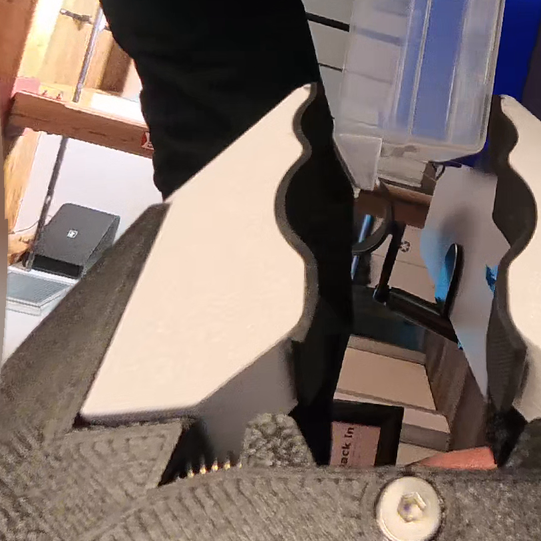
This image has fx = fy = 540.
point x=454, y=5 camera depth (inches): 4.7
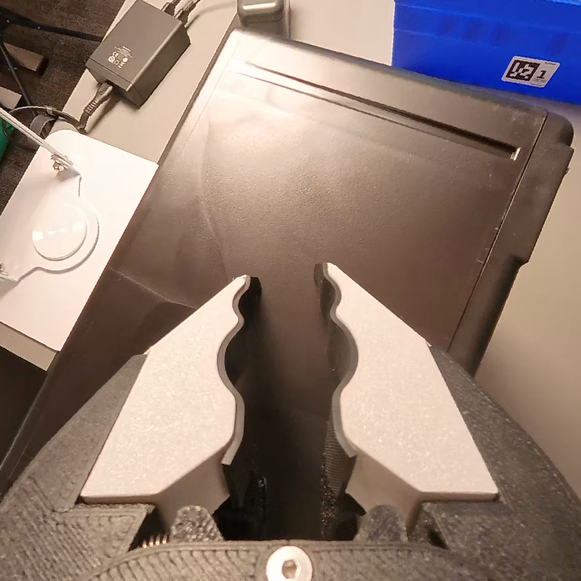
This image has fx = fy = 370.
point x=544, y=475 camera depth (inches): 2.5
